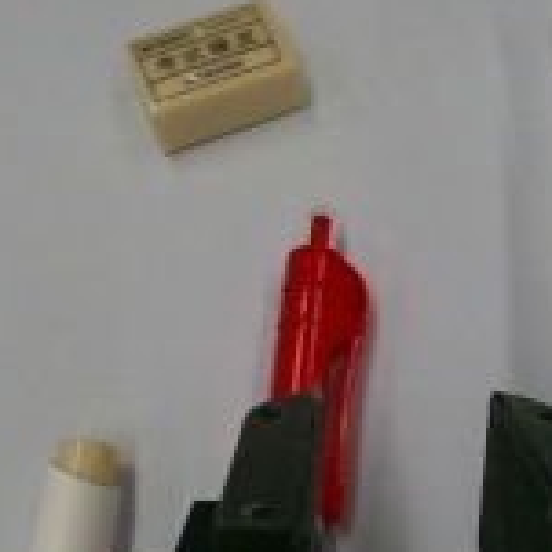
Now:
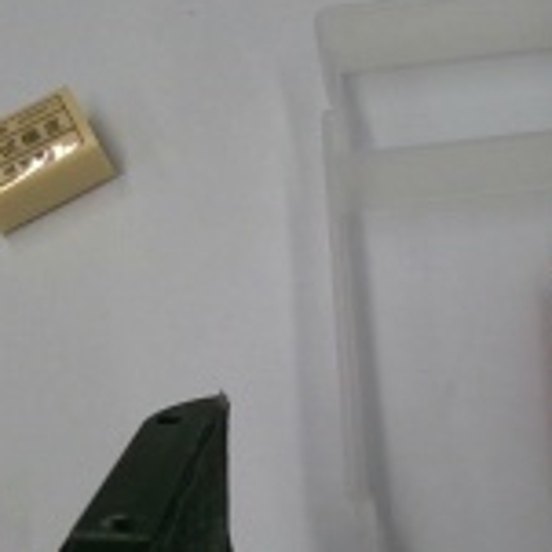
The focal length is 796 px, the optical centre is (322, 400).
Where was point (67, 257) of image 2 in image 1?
[240, 189]
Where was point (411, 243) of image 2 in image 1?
out of view
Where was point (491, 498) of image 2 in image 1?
out of view
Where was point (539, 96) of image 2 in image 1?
out of view
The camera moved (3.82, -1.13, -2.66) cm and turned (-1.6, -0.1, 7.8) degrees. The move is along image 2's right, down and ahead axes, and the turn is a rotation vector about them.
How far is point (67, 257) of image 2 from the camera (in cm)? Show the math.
Same point in image 1: (240, 189)
Lens distortion: small
Without the rotation = (240, 189) rotated by (1.6, 0.1, -7.8) degrees = (211, 178)
Shift in x = 211 − 67 = 144 px
Pixels from centre = 211 − 322 = -111 px
Depth = (focal length × move right − pixels from centre × move ahead) ÷ shift = (796 × 3.82 − (-111) × (-2.66)) ÷ 144 = (3040.72 − 295.26) ÷ 144 = 2745.46 ÷ 144 = 19.1 cm
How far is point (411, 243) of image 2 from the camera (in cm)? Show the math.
Same point in image 1: out of view, so can't triangulate
Depth ≈ 18.0 cm
